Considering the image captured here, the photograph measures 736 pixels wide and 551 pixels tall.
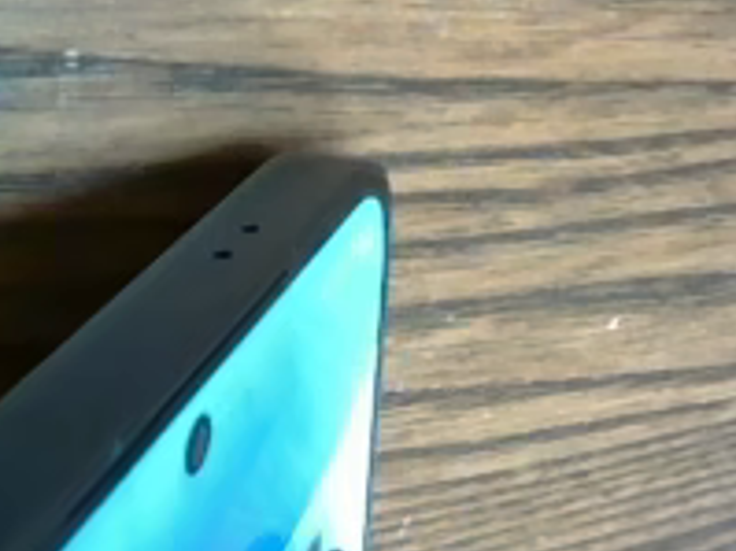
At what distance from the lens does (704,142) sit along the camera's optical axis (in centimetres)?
12.6

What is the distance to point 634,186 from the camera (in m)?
0.12

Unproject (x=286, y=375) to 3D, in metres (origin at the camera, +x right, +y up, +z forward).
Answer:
(-0.006, -0.007, 0.084)

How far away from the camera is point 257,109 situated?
9.3 centimetres

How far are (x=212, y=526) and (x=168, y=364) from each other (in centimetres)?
1.1

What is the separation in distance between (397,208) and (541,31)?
2.0cm

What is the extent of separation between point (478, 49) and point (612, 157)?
2.1 centimetres

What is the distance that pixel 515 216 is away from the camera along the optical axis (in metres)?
0.12

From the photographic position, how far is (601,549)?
0.473 ft

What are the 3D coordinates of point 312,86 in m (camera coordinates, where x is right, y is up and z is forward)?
(-0.005, 0.015, 0.096)

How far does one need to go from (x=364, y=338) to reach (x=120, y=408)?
26 millimetres

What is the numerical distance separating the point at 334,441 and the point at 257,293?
16 millimetres

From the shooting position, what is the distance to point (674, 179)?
0.412ft

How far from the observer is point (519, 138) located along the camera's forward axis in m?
0.11

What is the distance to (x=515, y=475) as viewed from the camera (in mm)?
130

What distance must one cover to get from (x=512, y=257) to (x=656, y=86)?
21 millimetres

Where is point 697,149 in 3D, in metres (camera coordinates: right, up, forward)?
(0.031, 0.012, 0.126)

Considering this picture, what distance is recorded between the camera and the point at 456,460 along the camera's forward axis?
0.12 metres
